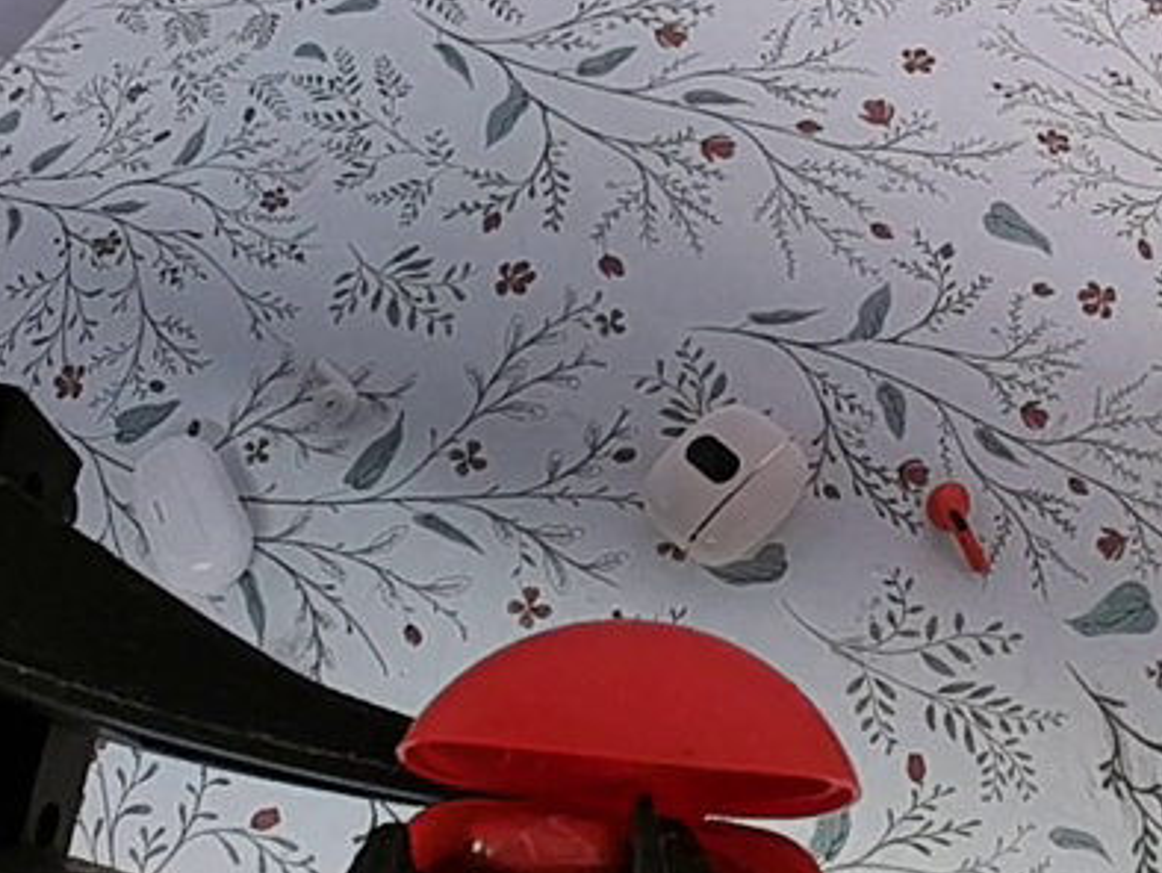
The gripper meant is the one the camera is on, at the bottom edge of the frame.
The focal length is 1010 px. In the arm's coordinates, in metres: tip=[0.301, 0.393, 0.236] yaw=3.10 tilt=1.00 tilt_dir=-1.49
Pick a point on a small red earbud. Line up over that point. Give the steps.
Small red earbud: pixel (945, 502)
Going straight down, the gripper lands at: (526, 861)
Error right in the picture: about 0.104 m
Error up in the picture: about 0.113 m
Picture right, in the arm's axes = (cos(yaw), sin(yaw)) = (cos(3.10), sin(3.10)) = (-0.999, 0.042)
Picture up, in the arm's axes = (-sin(yaw), cos(yaw)) = (-0.042, -0.999)
Move = error right * picture right + error up * picture up = 0.104 * (-0.999, 0.042) + 0.113 * (-0.042, -0.999) = (-0.109, -0.109) m
Target = tip + move = (0.301, 0.393) + (-0.109, -0.109) = (0.192, 0.284) m
Length of the move = sqrt((-0.109)^2 + (-0.109)^2) = 0.154 m
Already lined up (within 0.02 m)? 0.154 >= 0.02, so no
